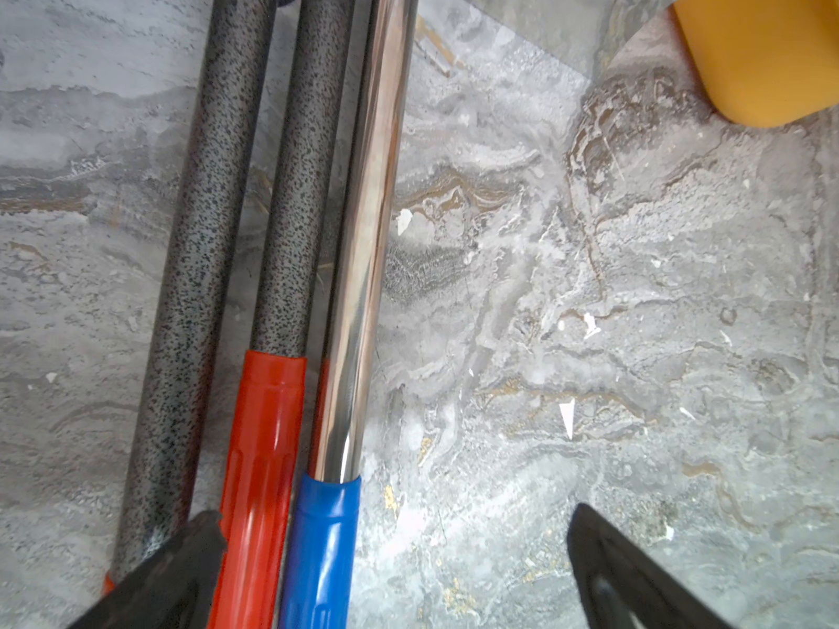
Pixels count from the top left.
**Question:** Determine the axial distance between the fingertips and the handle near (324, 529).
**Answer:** approximately 1 inch

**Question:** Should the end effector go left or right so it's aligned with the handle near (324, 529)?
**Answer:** left

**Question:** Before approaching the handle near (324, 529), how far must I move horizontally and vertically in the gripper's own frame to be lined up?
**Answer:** left by 2.7 cm / down by 3.8 cm

